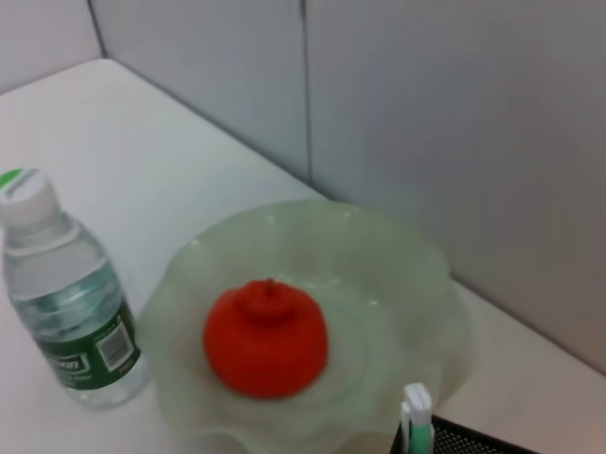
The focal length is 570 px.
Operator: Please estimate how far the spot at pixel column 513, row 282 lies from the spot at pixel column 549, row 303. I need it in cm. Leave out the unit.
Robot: 2.9
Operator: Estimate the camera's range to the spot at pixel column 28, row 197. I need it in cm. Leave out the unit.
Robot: 29.1
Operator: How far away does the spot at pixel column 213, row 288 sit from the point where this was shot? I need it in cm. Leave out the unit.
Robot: 43.3
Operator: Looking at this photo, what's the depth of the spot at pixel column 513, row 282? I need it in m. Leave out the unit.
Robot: 0.433
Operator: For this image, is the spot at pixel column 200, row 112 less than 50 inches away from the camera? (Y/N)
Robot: Y
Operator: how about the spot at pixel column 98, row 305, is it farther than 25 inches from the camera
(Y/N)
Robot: N
